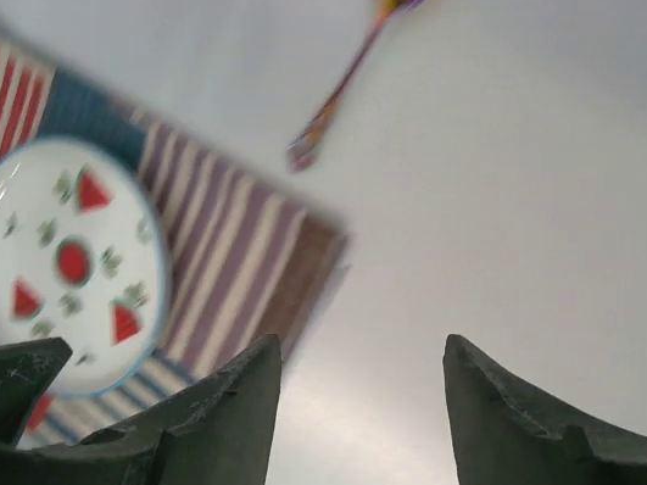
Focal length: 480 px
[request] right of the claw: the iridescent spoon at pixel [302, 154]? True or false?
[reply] false
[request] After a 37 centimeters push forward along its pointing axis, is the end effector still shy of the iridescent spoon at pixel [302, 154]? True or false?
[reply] false
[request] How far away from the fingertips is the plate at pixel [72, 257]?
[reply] About 33.7 centimeters straight-line.
